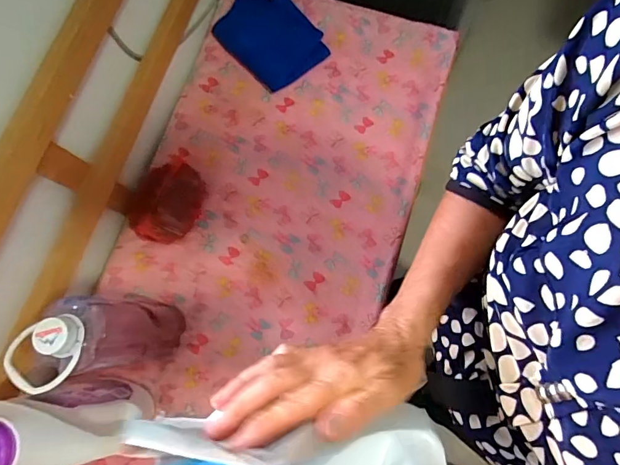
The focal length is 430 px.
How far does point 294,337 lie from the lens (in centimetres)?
72.1

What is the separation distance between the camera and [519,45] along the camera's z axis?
144.4 cm

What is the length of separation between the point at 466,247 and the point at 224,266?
1.623 feet

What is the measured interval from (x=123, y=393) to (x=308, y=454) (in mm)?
499

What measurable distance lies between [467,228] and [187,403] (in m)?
0.550

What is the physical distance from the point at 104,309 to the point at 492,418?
0.455 metres

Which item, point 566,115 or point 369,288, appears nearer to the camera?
point 566,115

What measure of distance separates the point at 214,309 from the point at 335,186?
301mm

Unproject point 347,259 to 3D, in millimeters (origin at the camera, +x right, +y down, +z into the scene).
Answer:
(67, 47, 751)

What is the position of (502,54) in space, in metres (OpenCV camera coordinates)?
(0.679, -0.627, 1.452)

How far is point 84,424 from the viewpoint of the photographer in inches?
23.36

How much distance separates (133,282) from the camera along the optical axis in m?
0.774

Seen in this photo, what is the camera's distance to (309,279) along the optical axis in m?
0.751

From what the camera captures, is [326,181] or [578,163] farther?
[326,181]

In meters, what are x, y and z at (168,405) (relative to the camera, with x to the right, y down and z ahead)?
(-0.225, 0.276, 0.714)

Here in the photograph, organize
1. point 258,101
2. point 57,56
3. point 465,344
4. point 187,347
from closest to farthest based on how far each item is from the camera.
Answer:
point 465,344
point 57,56
point 187,347
point 258,101

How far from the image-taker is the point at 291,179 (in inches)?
31.14

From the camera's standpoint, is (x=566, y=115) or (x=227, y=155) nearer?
(x=566, y=115)

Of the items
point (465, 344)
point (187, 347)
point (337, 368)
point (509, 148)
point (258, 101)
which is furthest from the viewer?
point (258, 101)

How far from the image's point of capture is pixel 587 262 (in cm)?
23.2

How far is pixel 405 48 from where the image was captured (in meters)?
0.822

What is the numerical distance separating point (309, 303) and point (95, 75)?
50.8 cm

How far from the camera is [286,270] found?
29.86 inches
